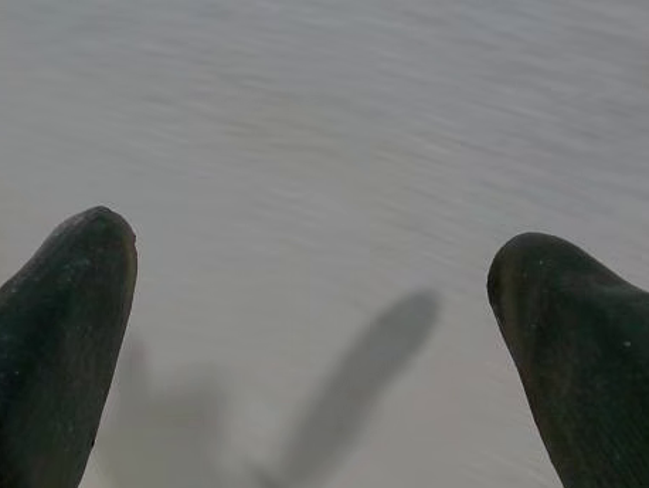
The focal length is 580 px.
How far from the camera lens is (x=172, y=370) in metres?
0.263

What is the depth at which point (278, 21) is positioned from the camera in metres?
0.124

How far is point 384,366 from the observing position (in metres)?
0.178

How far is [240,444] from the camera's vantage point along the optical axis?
11.05 inches

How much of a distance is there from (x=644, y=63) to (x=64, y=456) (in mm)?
112

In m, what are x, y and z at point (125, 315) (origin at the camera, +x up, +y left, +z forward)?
(-0.012, 0.033, 0.093)

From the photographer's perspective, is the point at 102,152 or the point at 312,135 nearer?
the point at 312,135

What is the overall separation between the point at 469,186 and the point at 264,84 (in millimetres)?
53

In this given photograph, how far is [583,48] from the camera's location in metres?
0.108

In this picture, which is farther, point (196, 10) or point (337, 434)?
point (337, 434)

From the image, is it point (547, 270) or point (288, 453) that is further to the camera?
point (288, 453)

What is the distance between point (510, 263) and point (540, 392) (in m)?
0.024

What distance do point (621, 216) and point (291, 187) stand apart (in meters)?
0.077

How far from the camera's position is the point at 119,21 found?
5.56 inches

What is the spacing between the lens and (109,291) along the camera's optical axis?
0.084 meters

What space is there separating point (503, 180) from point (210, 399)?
0.602ft

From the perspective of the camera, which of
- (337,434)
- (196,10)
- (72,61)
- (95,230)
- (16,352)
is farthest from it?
(337,434)

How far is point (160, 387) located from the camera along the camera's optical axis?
284mm

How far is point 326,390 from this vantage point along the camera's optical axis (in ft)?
0.671

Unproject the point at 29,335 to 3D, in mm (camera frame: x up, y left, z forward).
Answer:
(-11, 34, 64)

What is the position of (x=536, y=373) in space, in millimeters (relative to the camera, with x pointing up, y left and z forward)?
(-20, -32, 90)

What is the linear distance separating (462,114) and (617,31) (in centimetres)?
3.0

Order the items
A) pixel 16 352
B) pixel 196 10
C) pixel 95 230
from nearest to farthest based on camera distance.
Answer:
pixel 16 352 → pixel 95 230 → pixel 196 10
